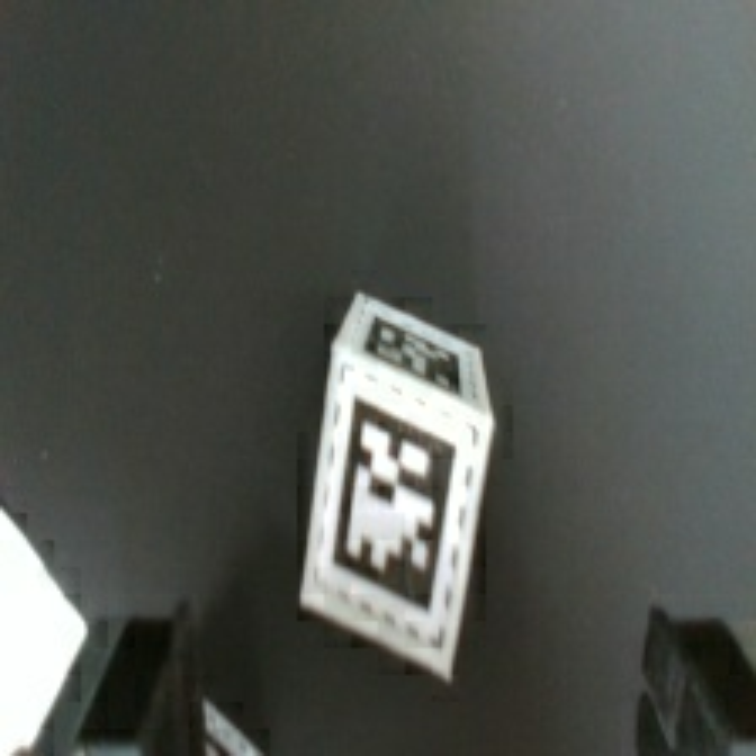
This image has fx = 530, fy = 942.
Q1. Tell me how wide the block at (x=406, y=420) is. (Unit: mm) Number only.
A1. 31

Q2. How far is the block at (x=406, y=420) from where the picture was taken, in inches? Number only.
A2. 4

